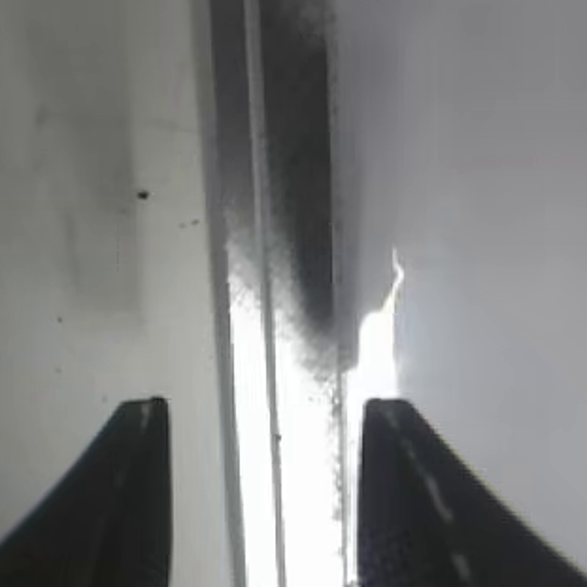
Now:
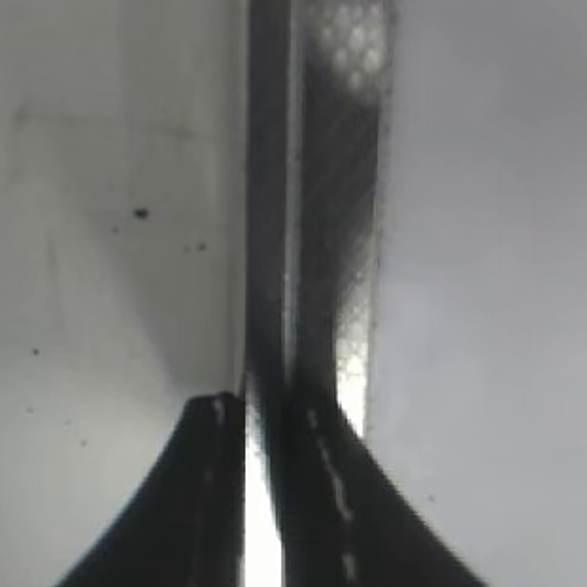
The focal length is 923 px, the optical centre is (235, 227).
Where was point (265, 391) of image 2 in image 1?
moved
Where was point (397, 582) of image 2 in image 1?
on the gripper
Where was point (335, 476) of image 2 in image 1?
on the gripper
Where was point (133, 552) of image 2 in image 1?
on the gripper
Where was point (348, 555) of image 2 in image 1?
on the gripper
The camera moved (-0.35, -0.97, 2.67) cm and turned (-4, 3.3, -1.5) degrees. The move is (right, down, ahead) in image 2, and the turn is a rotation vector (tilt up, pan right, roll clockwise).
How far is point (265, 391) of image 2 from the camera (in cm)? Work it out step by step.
Same point in image 1: it moved, so can't triangulate
Depth by eye ~ 11.5 cm
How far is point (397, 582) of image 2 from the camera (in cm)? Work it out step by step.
Same point in image 1: it moves with the camera, so can't triangulate
Depth by eye ~ 7.7 cm
